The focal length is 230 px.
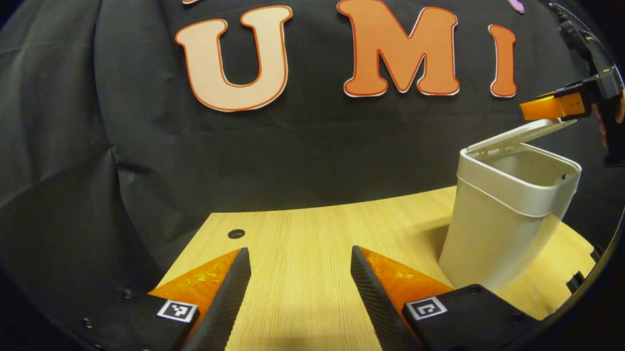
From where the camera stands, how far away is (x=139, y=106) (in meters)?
0.42

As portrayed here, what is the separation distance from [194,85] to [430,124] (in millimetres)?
650

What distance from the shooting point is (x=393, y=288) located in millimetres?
94

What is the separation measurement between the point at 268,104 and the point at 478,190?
48.9 cm

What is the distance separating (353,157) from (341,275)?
1.123 feet

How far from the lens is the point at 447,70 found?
0.46 m

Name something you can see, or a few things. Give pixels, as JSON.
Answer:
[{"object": "bin", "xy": [505, 213]}]

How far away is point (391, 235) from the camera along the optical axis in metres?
0.54

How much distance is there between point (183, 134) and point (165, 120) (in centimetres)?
7.0

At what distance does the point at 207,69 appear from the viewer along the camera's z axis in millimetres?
453

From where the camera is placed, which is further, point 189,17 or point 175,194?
point 175,194

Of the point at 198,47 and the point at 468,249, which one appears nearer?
the point at 468,249

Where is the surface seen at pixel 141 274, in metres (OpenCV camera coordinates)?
(-0.503, 0.362, 0.469)

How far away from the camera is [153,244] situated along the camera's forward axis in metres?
0.53

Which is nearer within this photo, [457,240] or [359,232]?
[457,240]

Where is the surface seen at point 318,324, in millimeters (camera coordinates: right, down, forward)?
(18, 309, 322)

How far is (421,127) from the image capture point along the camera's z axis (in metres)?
0.56

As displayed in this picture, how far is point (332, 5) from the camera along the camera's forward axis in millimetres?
382
